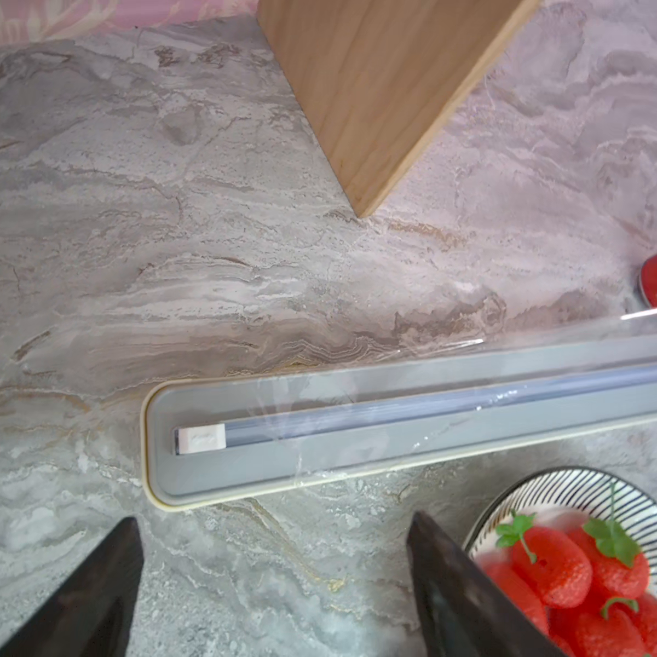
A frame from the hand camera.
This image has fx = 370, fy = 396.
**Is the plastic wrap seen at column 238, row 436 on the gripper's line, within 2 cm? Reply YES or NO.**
NO.

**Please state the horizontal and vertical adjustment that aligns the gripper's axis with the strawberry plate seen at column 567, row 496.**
19.0 cm to the right / 11.6 cm down.

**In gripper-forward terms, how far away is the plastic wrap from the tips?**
Around 6.6 cm.

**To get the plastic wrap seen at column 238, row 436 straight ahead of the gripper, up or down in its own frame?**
Down.

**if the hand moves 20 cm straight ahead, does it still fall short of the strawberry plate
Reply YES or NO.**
NO.

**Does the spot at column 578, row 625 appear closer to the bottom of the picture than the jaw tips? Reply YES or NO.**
YES.

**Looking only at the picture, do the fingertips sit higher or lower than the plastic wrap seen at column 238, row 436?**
Lower.

